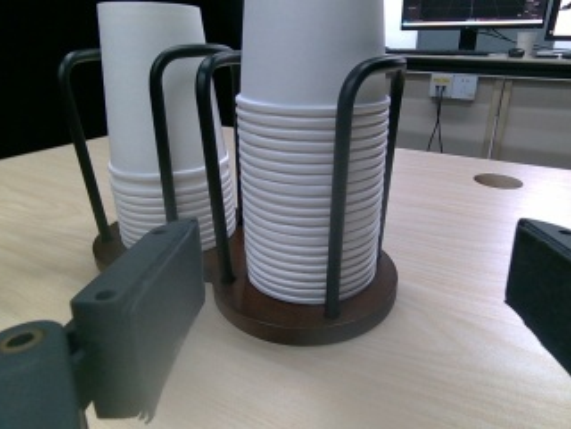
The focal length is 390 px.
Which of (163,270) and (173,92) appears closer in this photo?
(163,270)

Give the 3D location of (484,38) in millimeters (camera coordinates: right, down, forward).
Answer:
(936, -829, 1737)

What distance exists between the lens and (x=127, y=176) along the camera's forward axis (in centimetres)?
22.9

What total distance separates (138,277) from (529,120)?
5.474 ft

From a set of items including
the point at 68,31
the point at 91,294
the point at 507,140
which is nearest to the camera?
the point at 91,294

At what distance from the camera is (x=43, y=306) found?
0.23 metres

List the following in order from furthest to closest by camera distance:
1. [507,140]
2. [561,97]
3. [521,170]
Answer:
1. [507,140]
2. [561,97]
3. [521,170]

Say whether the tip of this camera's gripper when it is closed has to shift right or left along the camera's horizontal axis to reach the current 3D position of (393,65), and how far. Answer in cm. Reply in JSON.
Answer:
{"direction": "right", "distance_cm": 2.5}

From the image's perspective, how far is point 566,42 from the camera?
5.007 ft

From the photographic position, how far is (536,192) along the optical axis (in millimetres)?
362

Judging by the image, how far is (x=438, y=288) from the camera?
225mm

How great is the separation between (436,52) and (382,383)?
1656mm

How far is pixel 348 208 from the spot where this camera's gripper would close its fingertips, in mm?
69

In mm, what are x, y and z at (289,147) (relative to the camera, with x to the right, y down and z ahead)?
(2, -28, 165)

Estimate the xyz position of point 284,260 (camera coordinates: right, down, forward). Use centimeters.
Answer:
(0.0, 2.2, 19.0)

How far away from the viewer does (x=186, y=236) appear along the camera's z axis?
9.4 cm

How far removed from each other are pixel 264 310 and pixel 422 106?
61.87 inches

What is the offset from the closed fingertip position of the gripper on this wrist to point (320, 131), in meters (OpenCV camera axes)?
(-0.004, -0.041, 0.051)

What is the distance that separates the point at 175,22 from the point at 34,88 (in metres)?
0.84

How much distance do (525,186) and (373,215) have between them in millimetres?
274

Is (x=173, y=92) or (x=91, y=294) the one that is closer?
(x=91, y=294)

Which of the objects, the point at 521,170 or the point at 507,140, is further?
the point at 507,140

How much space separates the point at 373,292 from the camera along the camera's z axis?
206mm

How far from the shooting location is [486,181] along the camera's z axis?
39.5 centimetres

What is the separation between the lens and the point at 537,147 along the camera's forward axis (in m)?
1.41

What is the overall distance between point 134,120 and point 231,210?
8.4cm

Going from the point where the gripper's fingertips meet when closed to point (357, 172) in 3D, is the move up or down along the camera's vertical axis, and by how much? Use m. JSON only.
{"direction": "up", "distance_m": 0.025}
